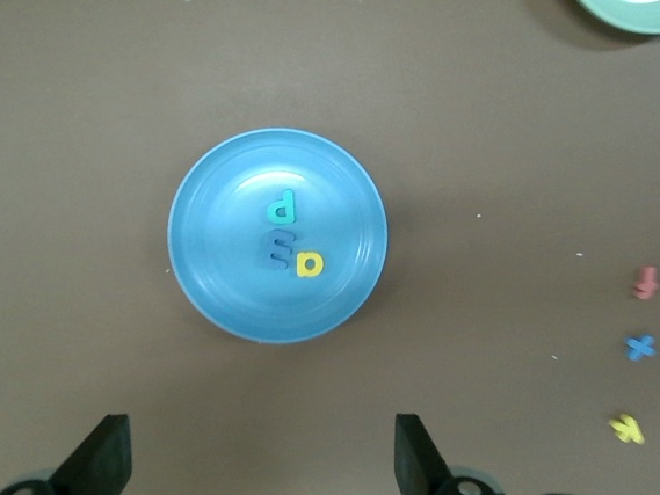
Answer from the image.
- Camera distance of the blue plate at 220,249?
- The blue plate at 220,249 sits about 425 mm away.
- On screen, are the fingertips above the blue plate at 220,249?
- No.
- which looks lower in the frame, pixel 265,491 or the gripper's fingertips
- Pixel 265,491 is lower in the frame.
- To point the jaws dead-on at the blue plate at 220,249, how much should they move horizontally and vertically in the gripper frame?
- You'd move 58 mm to the left and 43 mm up.
